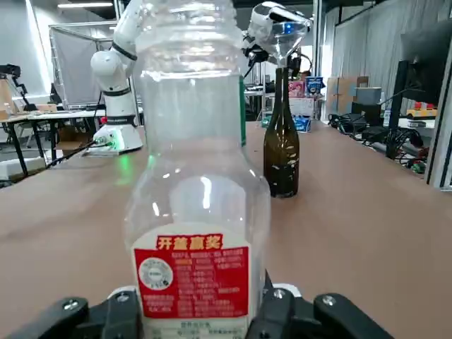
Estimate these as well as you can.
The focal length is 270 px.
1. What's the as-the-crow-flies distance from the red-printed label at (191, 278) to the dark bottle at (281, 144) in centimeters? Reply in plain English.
They're about 55.4 cm apart.
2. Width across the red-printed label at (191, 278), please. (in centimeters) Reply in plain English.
Around 3.9 cm, I'd say.
